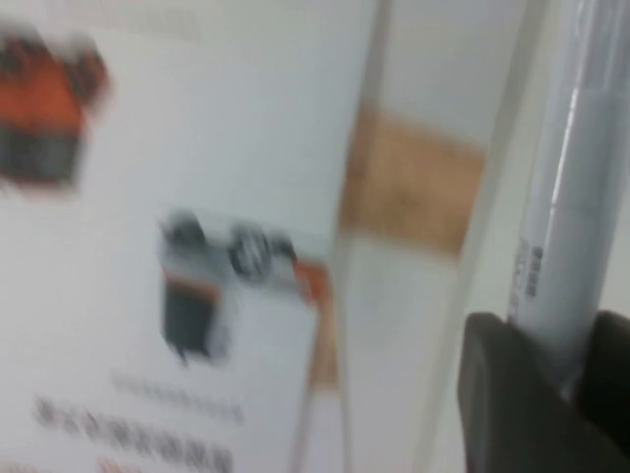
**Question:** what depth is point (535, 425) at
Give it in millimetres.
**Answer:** approximately 75 mm

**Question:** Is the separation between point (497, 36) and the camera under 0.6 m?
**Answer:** yes

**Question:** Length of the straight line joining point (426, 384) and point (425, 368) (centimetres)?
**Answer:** approximately 0.7 cm

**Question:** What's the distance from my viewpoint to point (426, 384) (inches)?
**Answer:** approximately 9.7 in

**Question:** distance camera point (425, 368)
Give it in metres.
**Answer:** approximately 0.247 m

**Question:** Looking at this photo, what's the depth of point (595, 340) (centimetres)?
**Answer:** approximately 10.5 cm

